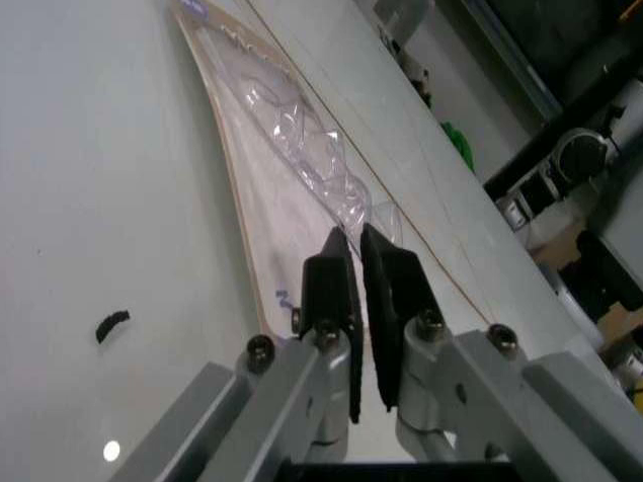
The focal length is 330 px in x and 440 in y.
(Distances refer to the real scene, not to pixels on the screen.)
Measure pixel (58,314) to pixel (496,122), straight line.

217.1 centimeters.

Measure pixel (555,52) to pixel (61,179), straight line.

203.7 centimeters.

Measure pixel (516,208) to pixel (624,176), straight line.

15.7 centimeters.

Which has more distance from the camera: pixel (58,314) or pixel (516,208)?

Pixel (516,208).

